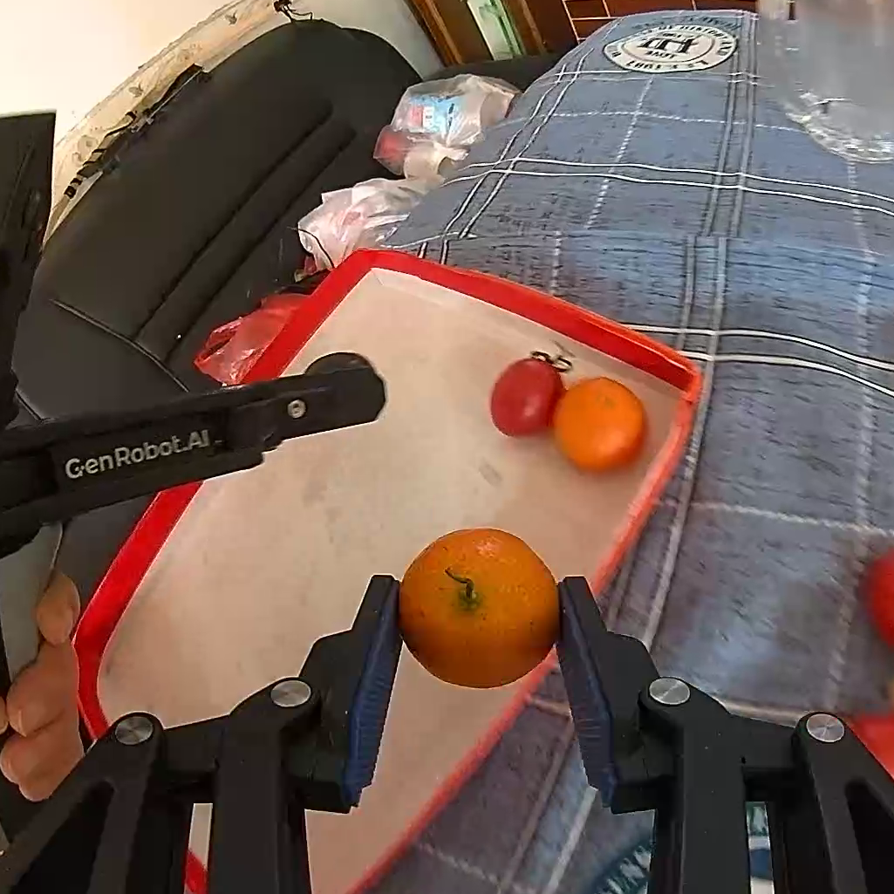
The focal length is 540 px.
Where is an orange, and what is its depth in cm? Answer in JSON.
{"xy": [479, 608], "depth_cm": 10.2}
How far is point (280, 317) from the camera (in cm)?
68.5
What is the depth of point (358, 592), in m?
0.219
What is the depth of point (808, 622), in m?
0.153
